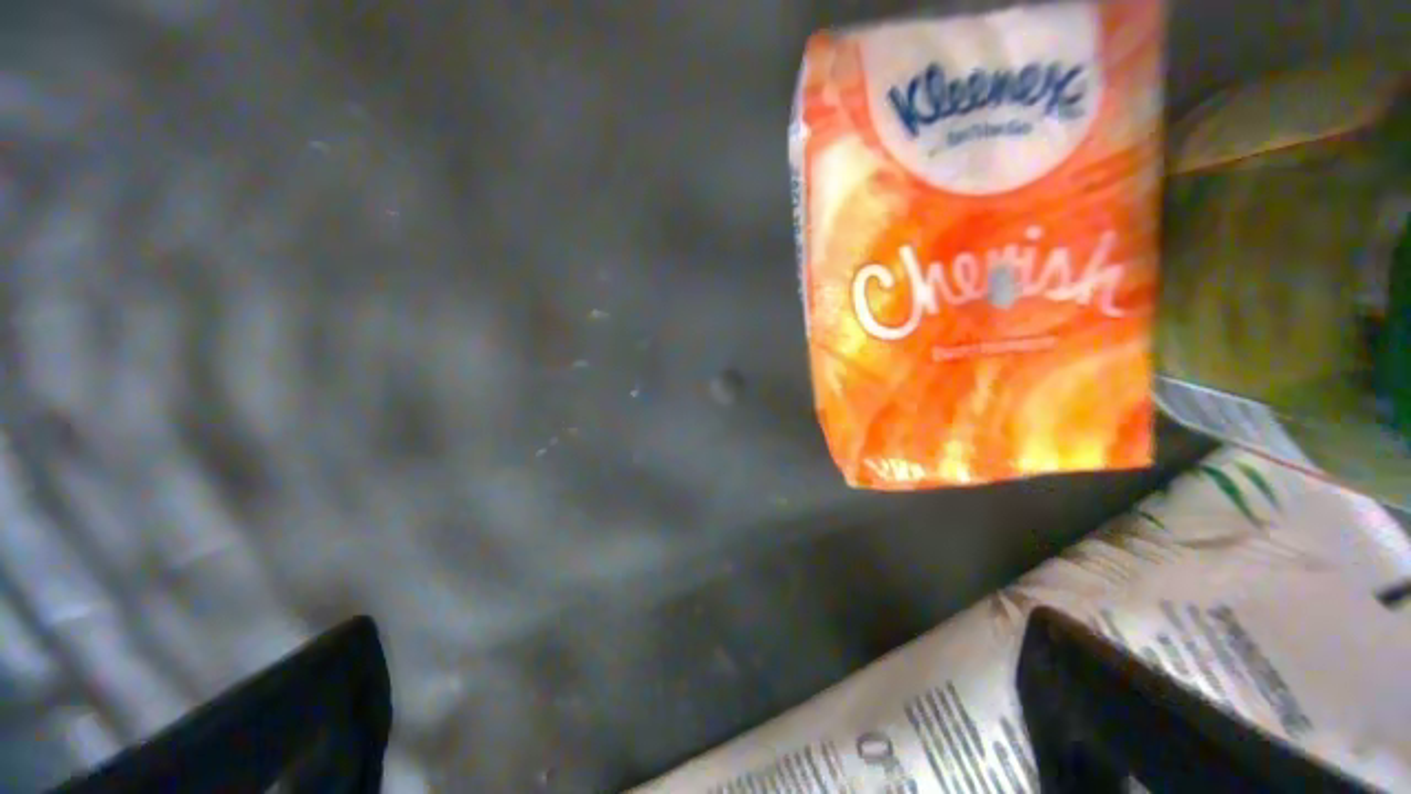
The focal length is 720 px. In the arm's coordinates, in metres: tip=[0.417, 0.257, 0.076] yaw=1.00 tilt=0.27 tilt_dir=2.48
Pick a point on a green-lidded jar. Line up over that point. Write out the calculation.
Green-lidded jar: pixel (1286, 265)
Where the gripper would land: (697, 516)
Gap right in the image ≈ 0.076 m
Gap up in the image ≈ 0.052 m
Image right, in the arm's axes = (cos(yaw), sin(yaw)) = (cos(1.00), sin(1.00)) = (0.540, 0.841)
Image up, in the arm's axes = (-sin(yaw), cos(yaw)) = (-0.841, 0.540)
Move = gap right · image right + gap up · image up = 0.076 · (0.540, 0.841) + 0.052 · (-0.841, 0.540) = (-0.003, 0.092) m
New position = tip + move = (0.417, 0.257) + (-0.003, 0.092) = (0.414, 0.349) m
Distance to move = √((-0.003)² + 0.092²) = 0.092 m
Lined up already (within 0.02 m)? 0.092 ≥ 0.02, so no
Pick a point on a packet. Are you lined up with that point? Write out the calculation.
Packet: pixel (977, 122)
Where the gripper would land: (697, 516)
Gap right in the image ≈ 0.041 m
Gap up in the image ≈ 0.073 m
Image right, in the arm's axes = (cos(yaw), sin(yaw)) = (cos(1.00), sin(1.00)) = (0.540, 0.841)
Image up, in the arm's axes = (-sin(yaw), cos(yaw)) = (-0.841, 0.540)
Move = gap right · image right + gap up · image up = 0.041 · (0.540, 0.841) + 0.073 · (-0.841, 0.540) = (-0.039, 0.074) m
New position = tip + move = (0.417, 0.257) + (-0.039, 0.074) = (0.378, 0.331) m
Distance to move = √((-0.039)² + 0.074²) = 0.084 m
Lined up (within 0.02 m)? 0.084 ≥ 0.02, so no
